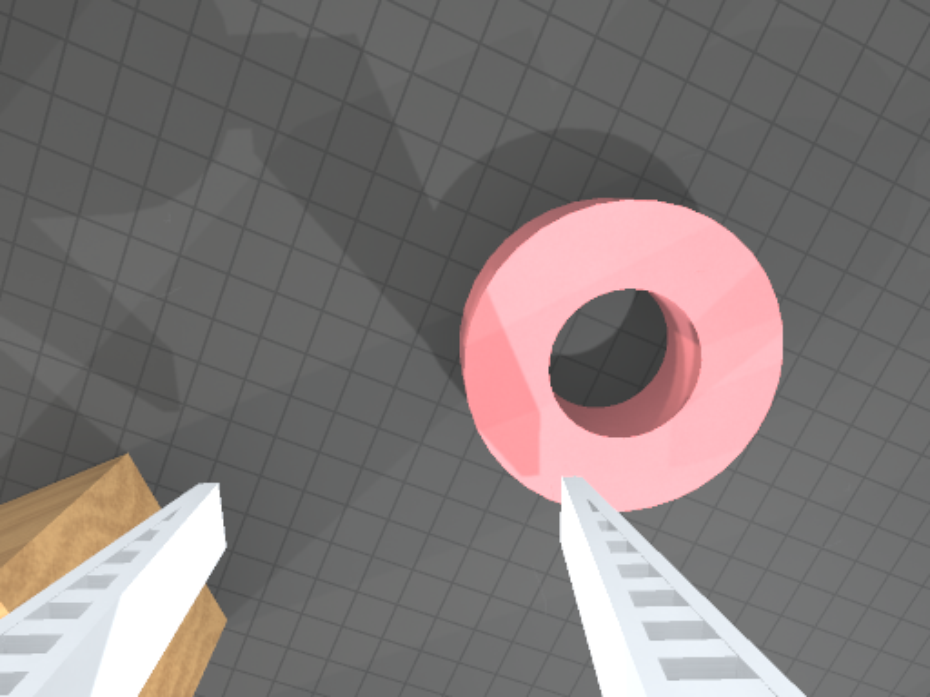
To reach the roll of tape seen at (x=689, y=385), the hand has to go right.
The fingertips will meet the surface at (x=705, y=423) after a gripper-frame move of 7cm to the right, 1cm up and 1cm forward.
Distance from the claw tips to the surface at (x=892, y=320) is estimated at 13cm.
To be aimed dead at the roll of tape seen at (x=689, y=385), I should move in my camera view up.
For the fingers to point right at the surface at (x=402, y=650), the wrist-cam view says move down.
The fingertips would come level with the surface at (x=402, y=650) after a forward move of 3cm.
